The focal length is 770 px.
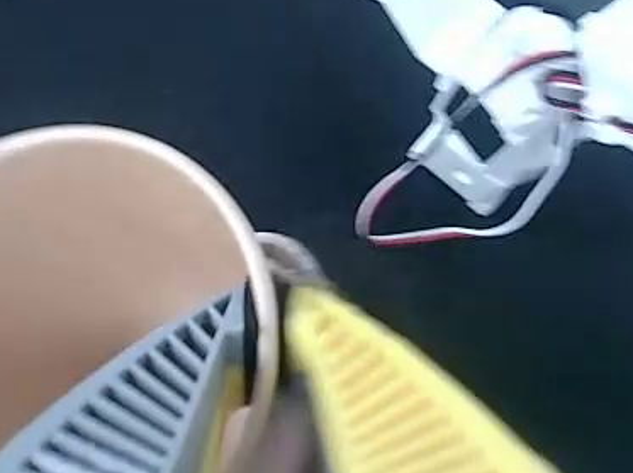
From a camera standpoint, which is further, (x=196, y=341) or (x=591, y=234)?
(x=591, y=234)

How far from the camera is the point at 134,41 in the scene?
0.443 metres

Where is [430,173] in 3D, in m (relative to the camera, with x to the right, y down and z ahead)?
(0.057, -0.031, 0.386)

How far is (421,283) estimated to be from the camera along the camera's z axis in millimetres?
368

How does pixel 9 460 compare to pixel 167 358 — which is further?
pixel 167 358

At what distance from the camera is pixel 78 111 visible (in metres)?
0.432

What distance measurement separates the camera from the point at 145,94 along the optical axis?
43.0 cm

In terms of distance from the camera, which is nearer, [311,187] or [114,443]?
[114,443]

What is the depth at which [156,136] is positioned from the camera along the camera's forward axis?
41.9 centimetres

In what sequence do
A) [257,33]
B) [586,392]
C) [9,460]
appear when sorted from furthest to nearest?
1. [257,33]
2. [586,392]
3. [9,460]

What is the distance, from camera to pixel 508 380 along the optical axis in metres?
0.350

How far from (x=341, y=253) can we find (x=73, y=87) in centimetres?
19.0

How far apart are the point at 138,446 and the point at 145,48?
0.381 m

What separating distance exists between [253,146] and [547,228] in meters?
0.154

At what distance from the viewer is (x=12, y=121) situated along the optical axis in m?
0.436

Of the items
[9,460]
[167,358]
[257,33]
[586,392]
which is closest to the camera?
[9,460]

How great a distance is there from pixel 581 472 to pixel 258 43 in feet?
0.882

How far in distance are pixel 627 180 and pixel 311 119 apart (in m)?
0.159

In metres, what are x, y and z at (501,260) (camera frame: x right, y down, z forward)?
(0.087, 0.011, 0.368)

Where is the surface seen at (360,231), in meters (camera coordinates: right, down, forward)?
(0.022, -0.003, 0.381)

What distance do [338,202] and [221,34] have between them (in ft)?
0.422

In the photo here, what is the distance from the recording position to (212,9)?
443 millimetres

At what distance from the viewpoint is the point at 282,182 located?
398mm
